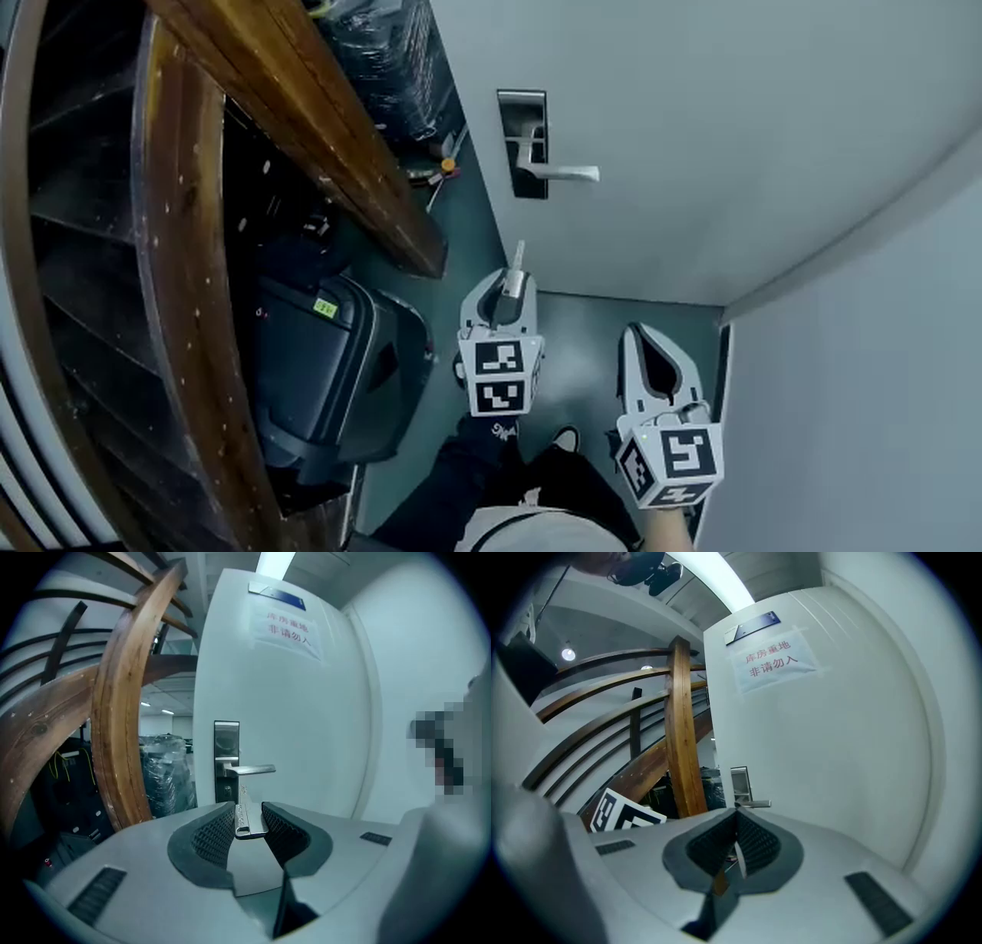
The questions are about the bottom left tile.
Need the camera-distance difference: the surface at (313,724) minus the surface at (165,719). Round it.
-328 cm
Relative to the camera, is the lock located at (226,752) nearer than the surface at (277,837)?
no
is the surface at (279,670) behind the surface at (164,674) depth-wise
no
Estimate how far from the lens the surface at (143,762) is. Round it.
67 cm
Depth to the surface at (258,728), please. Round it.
33 cm
